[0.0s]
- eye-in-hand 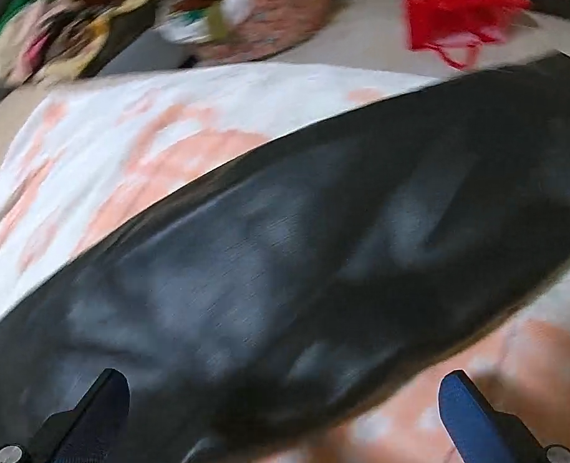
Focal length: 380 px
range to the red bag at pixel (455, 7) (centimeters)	81
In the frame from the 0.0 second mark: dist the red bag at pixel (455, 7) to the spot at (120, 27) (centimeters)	117
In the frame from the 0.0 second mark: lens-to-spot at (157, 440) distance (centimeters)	12
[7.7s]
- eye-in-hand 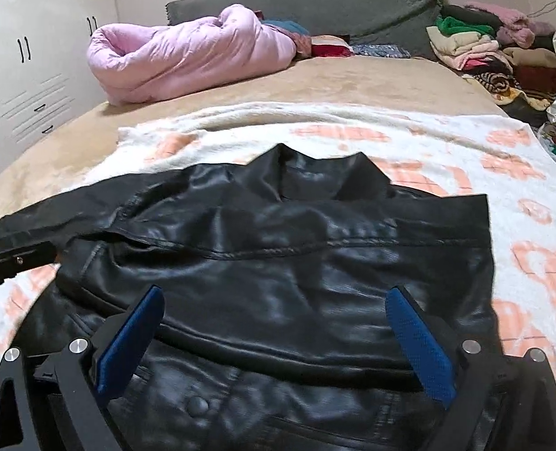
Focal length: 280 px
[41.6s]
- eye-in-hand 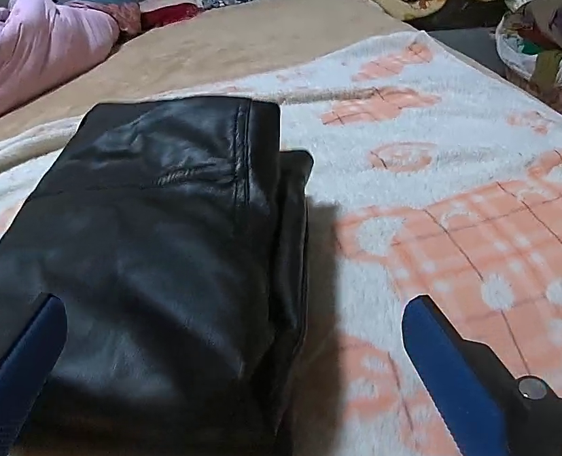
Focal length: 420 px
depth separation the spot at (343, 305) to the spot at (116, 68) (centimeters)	76
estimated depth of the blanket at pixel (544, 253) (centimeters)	25
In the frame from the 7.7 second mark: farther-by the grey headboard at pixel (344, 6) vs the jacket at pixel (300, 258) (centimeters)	113
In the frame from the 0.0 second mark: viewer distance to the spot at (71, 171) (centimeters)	33
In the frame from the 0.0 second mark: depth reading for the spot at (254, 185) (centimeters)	14
